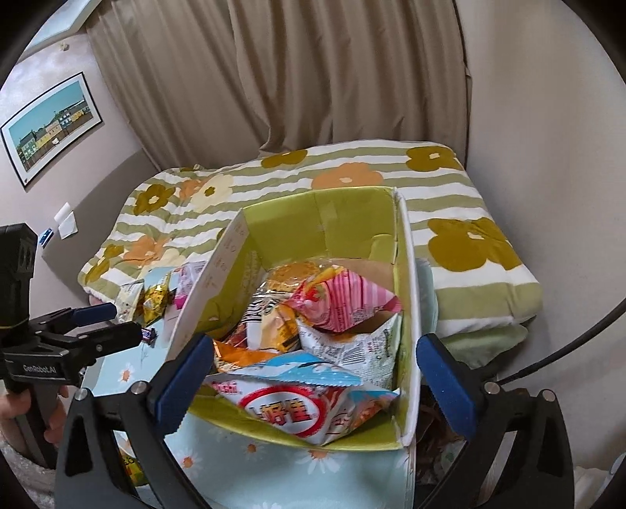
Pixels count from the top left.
> Along the viewing direction, how far away is point 272,154?
1.362m
> Along the viewing direction, how far away is point 474,105?
0.754m
> Along the viewing direction, how far away is point 409,262?
0.223m
> Along the viewing direction, how far away is point 166,368?
0.078m
